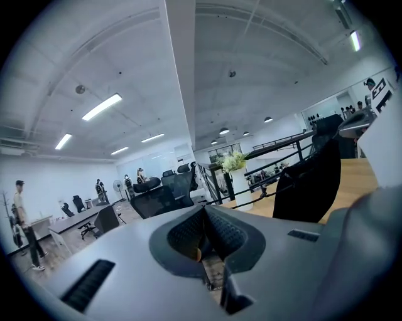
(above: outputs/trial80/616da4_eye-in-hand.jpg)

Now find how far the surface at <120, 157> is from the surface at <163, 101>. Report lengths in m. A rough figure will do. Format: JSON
{"result_m": 4.0}

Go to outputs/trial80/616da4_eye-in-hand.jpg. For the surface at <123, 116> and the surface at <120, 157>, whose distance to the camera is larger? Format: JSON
{"result": "surface at <120, 157>"}

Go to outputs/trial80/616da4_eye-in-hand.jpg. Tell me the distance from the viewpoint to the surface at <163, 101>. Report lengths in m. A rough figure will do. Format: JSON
{"result_m": 3.1}

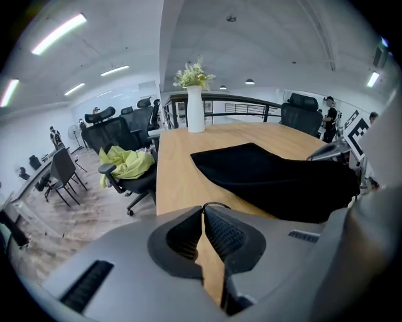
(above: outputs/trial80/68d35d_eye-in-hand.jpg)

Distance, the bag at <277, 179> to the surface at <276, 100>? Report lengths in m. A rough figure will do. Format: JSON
{"result_m": 6.7}

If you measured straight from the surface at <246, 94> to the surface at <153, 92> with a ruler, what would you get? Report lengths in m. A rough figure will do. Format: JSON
{"result_m": 5.7}

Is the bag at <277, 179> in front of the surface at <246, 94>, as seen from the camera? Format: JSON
{"result": true}

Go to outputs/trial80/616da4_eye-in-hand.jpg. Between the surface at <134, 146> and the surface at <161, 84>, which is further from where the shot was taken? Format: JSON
{"result": "surface at <134, 146>"}

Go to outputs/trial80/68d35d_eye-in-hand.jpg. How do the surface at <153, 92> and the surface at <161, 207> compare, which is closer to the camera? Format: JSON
{"result": "surface at <161, 207>"}

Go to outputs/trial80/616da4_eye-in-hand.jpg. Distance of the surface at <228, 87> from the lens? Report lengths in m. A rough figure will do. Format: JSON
{"result_m": 3.0}

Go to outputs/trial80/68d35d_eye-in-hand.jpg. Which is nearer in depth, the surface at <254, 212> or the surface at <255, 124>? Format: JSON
{"result": "surface at <254, 212>"}

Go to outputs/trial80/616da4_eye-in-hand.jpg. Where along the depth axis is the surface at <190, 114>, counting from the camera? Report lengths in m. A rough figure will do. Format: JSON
{"result_m": 2.0}

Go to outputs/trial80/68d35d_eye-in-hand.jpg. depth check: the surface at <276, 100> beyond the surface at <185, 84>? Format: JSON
{"result": true}

